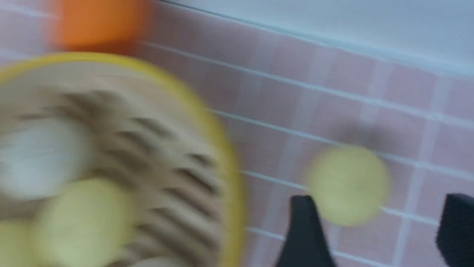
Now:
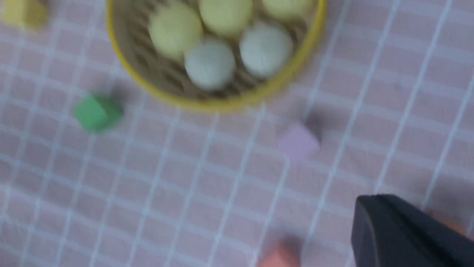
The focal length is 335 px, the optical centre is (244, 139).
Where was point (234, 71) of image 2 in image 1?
out of view
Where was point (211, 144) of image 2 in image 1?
out of view
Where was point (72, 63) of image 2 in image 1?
out of view
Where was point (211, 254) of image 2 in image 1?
out of view
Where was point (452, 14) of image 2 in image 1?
[416, 216]
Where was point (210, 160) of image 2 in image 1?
out of view
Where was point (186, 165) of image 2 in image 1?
out of view
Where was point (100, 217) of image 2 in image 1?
out of view
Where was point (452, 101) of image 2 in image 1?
out of view
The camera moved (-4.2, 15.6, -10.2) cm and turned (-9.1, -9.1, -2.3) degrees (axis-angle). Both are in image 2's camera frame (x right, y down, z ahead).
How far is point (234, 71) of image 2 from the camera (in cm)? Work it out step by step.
Same point in image 1: out of view, so can't triangulate
Depth by eye ≈ 35.5 cm
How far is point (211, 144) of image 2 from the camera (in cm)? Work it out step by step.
Same point in image 1: out of view, so can't triangulate
Depth by eye ≈ 40.0 cm
